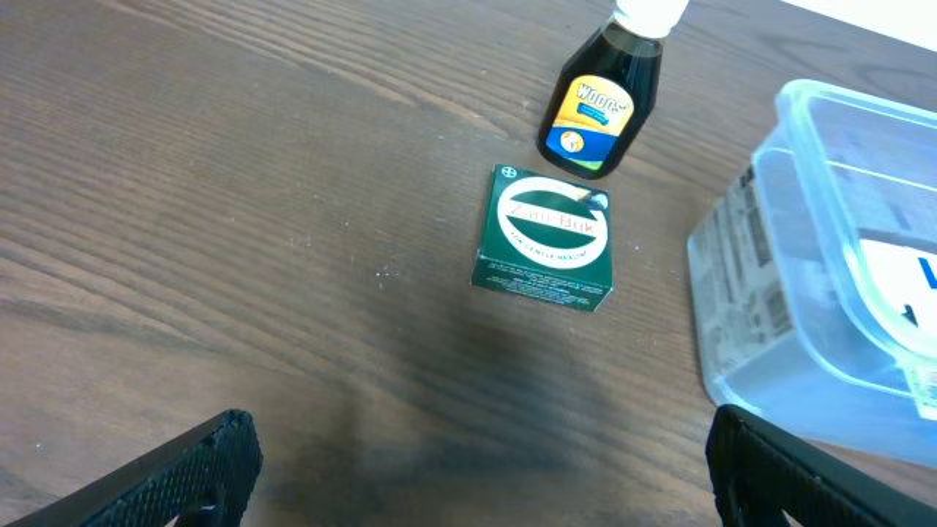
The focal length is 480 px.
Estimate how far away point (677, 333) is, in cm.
24.2
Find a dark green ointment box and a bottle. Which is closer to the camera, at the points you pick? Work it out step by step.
Dark green ointment box: pixel (545, 248), depth ~ 22.4 cm
Bottle: pixel (600, 107), depth ~ 25.3 cm
Comparison: 22.4 < 25.3
Answer: dark green ointment box
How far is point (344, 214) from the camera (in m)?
0.244
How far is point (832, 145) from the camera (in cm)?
22.0
